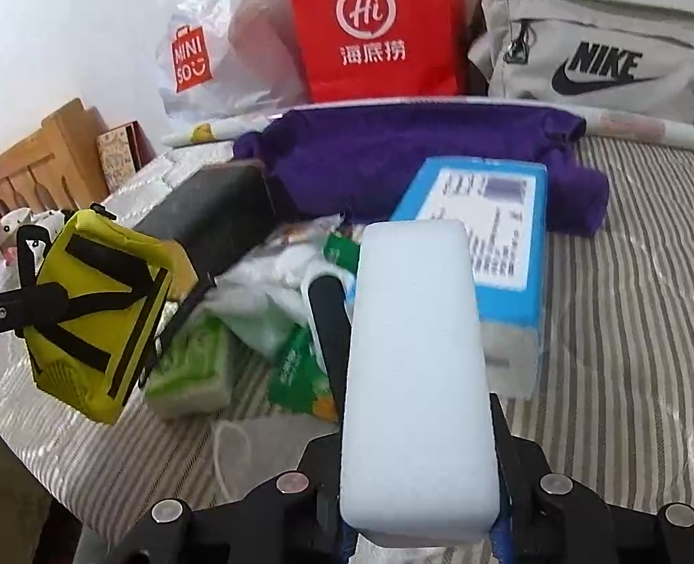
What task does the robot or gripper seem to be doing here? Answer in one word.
Grasping
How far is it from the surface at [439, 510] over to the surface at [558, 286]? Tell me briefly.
220 mm or so.
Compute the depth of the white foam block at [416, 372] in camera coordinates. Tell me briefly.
Estimated at 91 mm.
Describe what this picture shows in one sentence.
A white block is in front of the camera between dark gripper parts, above a striped cloth cluttered with packages, a purple cloth and several bags.
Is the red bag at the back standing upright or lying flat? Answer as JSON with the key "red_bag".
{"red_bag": "upright"}
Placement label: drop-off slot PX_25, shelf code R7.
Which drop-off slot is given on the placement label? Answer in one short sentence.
The drop-off slot is PX_25.
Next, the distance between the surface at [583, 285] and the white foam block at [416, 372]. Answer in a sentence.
That's roughly 207 mm.
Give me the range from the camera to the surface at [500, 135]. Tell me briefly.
418 mm from the camera.
